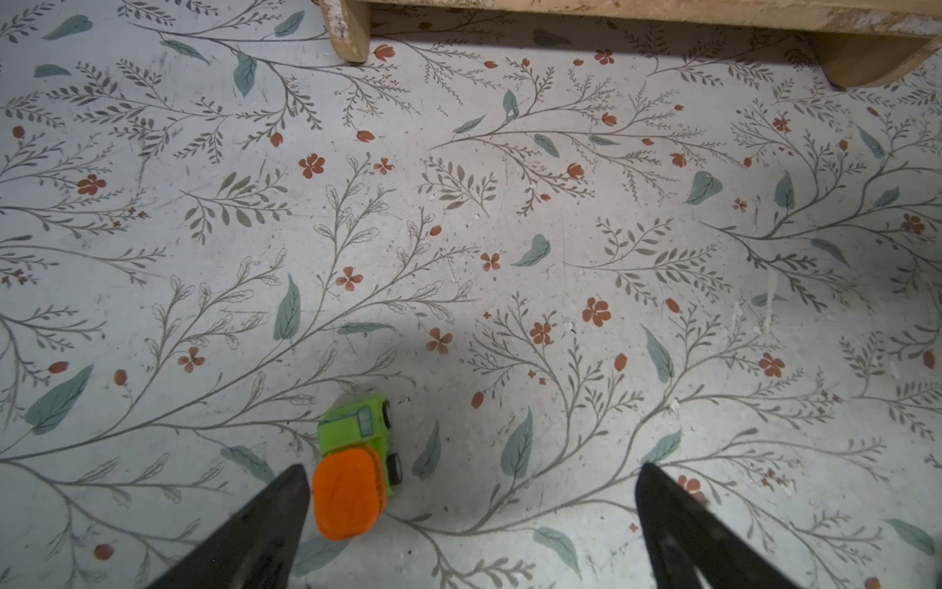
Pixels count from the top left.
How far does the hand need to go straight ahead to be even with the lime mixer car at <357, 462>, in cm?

3.0

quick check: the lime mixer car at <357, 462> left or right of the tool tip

left

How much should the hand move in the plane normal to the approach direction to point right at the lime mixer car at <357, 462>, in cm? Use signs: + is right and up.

[-4.5, -2.8]

